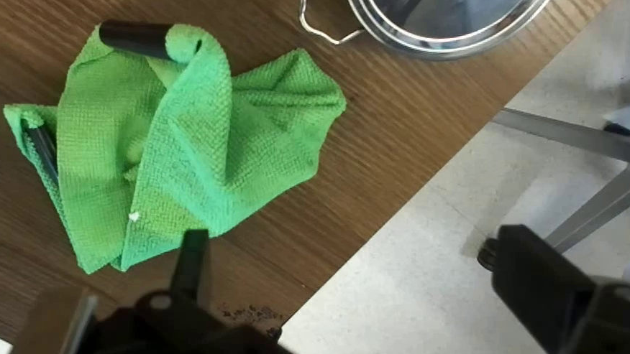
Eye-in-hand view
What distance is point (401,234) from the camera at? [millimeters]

Around 1284 mm.

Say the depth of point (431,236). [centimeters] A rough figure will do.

Around 130 cm.

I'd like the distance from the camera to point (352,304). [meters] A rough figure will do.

Around 1.35 m.

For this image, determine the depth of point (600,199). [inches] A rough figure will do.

Around 44 in.

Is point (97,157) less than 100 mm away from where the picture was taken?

No.

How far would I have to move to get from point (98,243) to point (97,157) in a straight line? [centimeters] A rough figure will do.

Around 4 cm.

